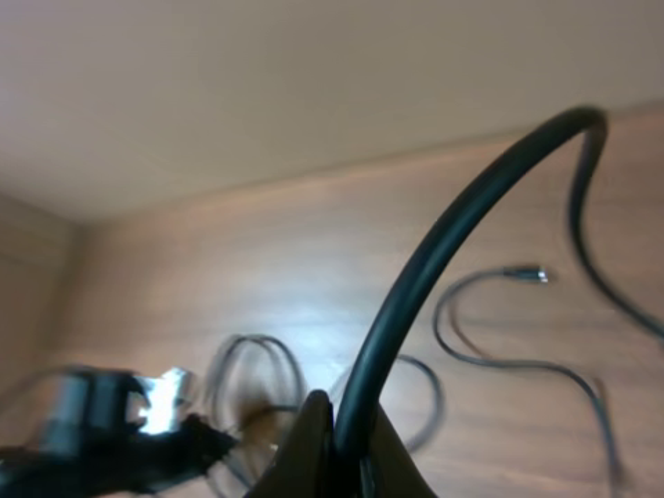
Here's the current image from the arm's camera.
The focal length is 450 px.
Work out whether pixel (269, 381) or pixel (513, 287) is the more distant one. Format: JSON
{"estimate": "pixel (269, 381)"}
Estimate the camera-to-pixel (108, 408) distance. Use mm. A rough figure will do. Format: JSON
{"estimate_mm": 446}
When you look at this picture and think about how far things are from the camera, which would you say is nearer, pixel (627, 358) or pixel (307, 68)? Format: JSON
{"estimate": "pixel (627, 358)"}
